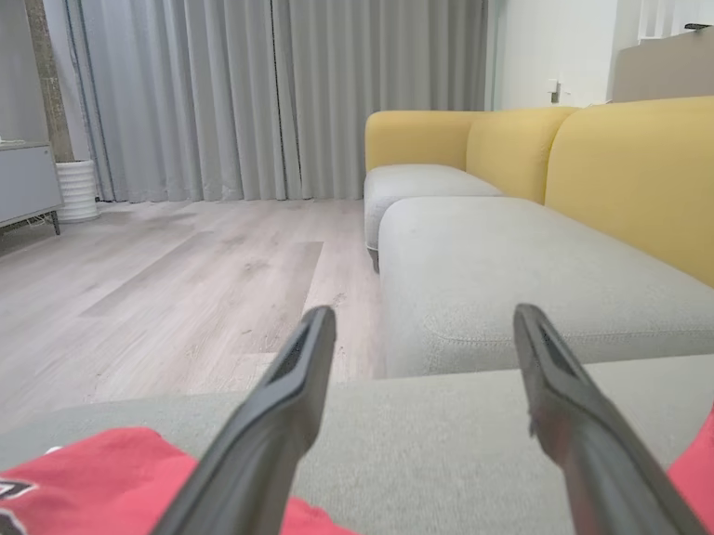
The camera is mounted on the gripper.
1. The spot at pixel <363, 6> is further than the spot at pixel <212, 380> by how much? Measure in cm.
~217 cm
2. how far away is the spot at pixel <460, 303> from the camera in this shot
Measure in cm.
~67 cm
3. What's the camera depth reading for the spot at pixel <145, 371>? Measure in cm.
~124 cm
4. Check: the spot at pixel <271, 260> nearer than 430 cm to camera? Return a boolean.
true
